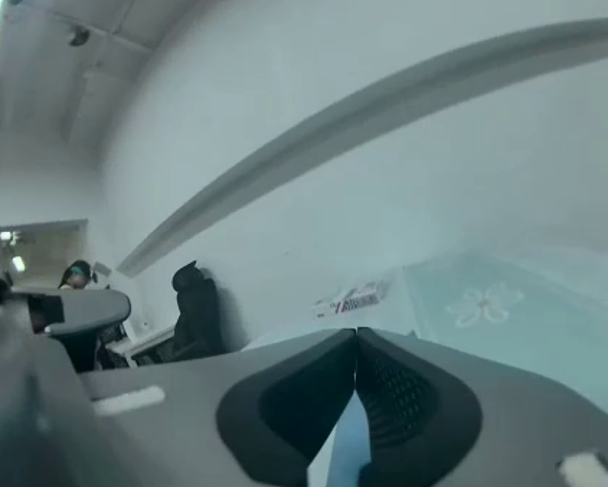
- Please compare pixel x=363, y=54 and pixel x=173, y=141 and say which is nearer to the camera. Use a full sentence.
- Depth-wise, of pixel x=363, y=54 and pixel x=173, y=141, the nearer is pixel x=363, y=54.
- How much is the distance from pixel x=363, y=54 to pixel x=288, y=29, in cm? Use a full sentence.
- The real-world distance between pixel x=363, y=54 and pixel x=288, y=29 is approximately 44.9 cm.
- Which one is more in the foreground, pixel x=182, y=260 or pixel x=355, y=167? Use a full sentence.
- In the depth comparison of pixel x=182, y=260 and pixel x=355, y=167, the closer one is pixel x=355, y=167.
